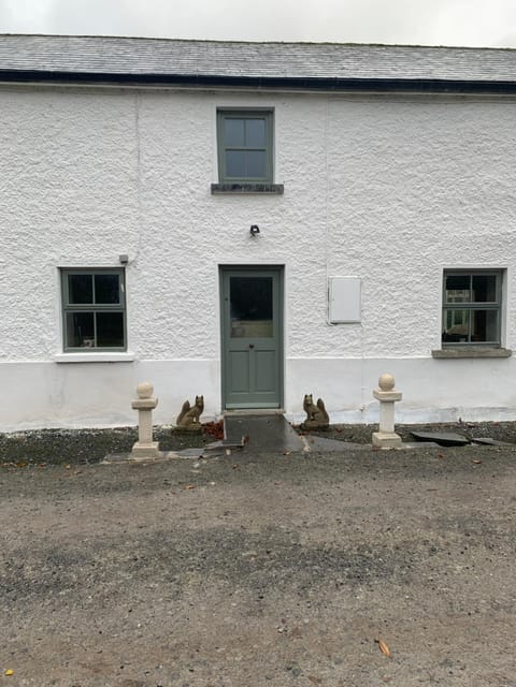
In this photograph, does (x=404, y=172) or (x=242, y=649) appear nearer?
(x=242, y=649)

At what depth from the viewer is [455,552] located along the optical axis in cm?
354

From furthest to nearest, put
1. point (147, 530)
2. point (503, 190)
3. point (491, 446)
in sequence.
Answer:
1. point (503, 190)
2. point (491, 446)
3. point (147, 530)

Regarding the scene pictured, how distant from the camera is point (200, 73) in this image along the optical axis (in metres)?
7.23

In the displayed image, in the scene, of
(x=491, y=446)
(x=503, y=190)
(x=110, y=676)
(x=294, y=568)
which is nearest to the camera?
(x=110, y=676)

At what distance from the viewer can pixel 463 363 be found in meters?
7.85

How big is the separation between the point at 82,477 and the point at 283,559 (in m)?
2.87

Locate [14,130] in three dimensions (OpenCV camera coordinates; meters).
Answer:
(-3.74, -3.28, 7.25)

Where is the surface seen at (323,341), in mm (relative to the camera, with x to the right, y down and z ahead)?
(1062, -26, 7703)

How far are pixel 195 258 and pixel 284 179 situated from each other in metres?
1.90

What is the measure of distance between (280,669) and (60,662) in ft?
3.73

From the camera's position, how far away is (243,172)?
7648mm

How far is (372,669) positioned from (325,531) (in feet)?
4.96

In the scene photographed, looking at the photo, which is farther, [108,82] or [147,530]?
[108,82]

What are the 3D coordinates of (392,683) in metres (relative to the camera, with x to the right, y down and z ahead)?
(0.65, 1.64, 2.28)

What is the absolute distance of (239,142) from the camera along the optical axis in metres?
7.61

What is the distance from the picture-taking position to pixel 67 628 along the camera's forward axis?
2730 millimetres

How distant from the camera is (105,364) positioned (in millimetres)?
7488

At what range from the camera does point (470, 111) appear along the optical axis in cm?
767

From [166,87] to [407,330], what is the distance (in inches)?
213

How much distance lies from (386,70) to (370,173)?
6.25ft

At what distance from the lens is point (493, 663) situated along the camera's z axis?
7.87 feet

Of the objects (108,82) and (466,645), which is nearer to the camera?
(466,645)
